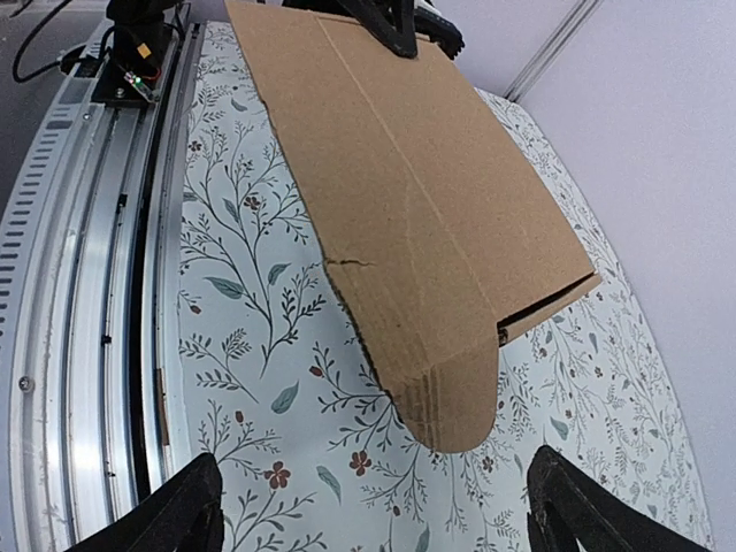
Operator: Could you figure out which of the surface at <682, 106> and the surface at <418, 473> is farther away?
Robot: the surface at <682, 106>
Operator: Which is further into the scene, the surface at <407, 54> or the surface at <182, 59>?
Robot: the surface at <182, 59>
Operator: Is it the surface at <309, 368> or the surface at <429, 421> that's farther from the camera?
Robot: the surface at <309, 368>
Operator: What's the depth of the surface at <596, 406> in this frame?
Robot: about 16.1 inches
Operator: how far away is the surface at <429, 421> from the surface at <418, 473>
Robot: about 8.3 inches
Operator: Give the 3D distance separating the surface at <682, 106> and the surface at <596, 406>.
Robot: about 21.2 inches
